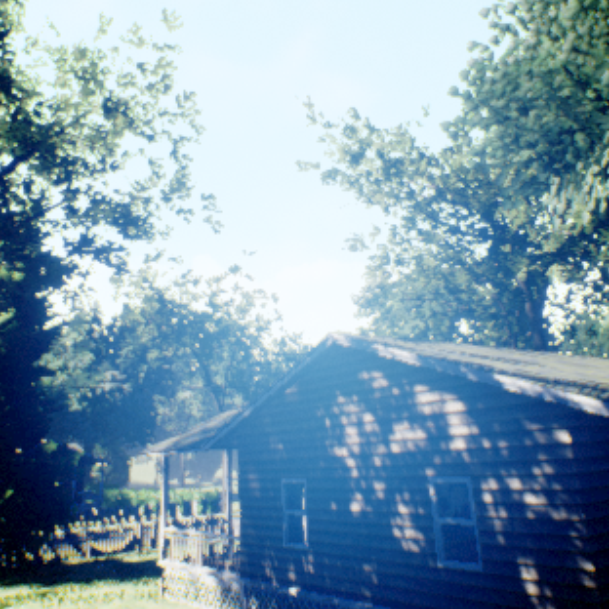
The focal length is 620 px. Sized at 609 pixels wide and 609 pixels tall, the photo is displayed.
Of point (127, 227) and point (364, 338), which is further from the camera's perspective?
point (127, 227)

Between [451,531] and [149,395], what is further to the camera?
[149,395]

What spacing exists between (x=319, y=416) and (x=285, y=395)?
1.49 m

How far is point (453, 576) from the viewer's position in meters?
12.0

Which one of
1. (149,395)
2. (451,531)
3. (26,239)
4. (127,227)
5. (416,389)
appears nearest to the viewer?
(416,389)

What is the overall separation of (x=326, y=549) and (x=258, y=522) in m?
2.85

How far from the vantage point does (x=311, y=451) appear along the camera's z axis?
1567cm

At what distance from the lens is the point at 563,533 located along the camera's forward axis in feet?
34.2

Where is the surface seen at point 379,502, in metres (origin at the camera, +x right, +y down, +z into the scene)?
(1.59, 4.13, 13.69)

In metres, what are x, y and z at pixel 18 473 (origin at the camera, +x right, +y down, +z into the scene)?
(-12.76, 7.40, 28.60)

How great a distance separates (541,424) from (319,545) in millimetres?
6666

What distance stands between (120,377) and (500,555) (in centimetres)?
6547

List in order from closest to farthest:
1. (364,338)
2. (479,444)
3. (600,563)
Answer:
(600,563) < (479,444) < (364,338)

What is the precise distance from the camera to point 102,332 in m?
78.4

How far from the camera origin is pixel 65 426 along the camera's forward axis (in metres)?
71.9

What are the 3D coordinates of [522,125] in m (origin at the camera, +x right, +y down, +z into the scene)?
(5.66, -4.68, 15.90)

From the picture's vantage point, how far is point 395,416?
13.5 metres

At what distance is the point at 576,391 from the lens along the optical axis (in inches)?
399

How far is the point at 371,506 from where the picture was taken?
546 inches

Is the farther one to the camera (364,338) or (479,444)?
(364,338)

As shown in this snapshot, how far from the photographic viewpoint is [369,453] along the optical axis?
14.1 metres

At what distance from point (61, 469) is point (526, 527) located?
71.5ft

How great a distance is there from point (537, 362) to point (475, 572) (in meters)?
5.56
